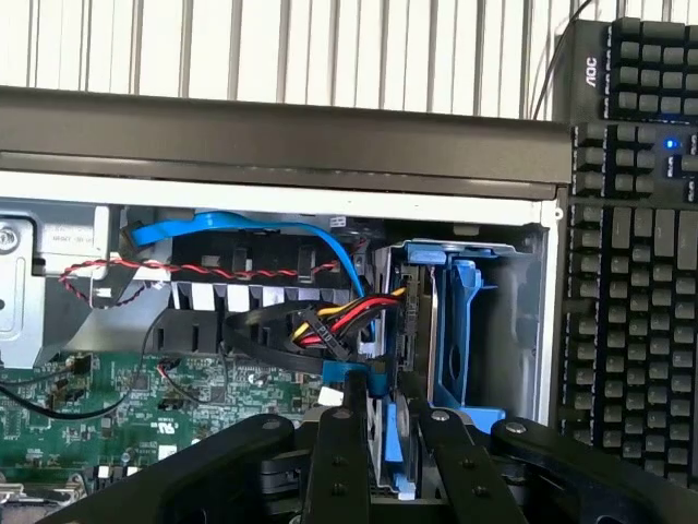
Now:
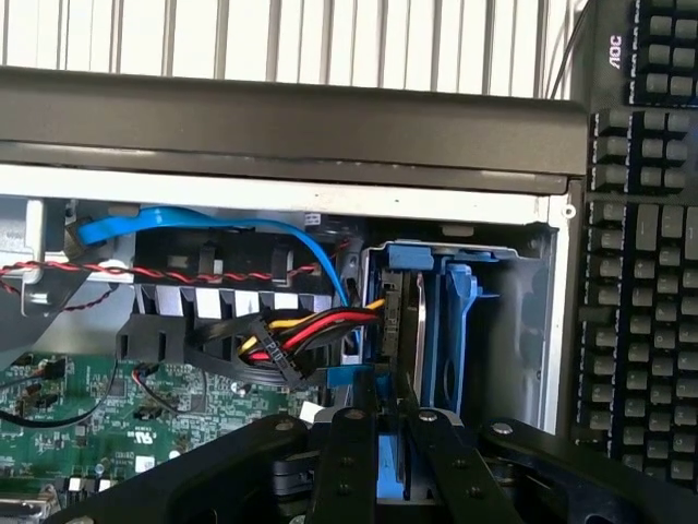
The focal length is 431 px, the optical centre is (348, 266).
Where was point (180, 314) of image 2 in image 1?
[212, 309]
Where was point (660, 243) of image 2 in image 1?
[633, 242]
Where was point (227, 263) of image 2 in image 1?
[256, 262]
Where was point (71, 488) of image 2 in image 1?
[100, 475]
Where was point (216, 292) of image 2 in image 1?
[246, 288]
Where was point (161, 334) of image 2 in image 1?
[194, 327]
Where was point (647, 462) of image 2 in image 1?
[625, 437]
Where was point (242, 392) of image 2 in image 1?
[260, 383]
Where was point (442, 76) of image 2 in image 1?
[437, 92]
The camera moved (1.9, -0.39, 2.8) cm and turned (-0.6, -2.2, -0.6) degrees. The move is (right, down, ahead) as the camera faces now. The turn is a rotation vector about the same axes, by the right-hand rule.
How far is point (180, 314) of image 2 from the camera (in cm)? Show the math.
In image 1: (212, 309)
Lens distortion: small
Corrected for the turn = (212, 309) rotated by (0.6, 2.2, 0.6) degrees = (230, 303)
Shift in x = 230 - 180 = 50 px
Pixels from centre = 230 - 348 = -118 px
Depth = (focal length × move right - pixels from centre × move ahead) / shift = (431 × 1.9 - (-118) × 2.8) / 50 = (818.9 - (-330.4)) / 50 = 1149.3 / 50 = 23.0 cm
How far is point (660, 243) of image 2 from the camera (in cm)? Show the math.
In image 1: (633, 242)
Lens distortion: small
Corrected for the turn = (633, 242) rotated by (0.6, 2.2, 0.6) degrees = (658, 240)
Shift in y = 240 - 243 = -3 px, too small to triangulate
Depth by eye ≈ 29.6 cm
